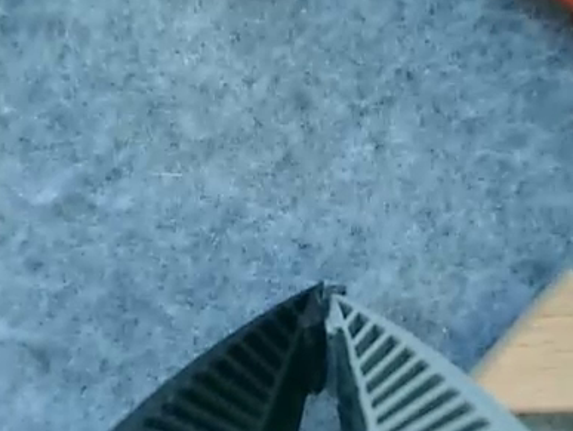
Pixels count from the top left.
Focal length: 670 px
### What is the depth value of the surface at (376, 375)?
Roughly 0.099 m.

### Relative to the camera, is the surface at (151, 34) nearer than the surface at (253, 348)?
No.

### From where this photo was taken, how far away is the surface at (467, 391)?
Roughly 0.091 m.

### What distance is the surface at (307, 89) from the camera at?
Roughly 0.129 m.

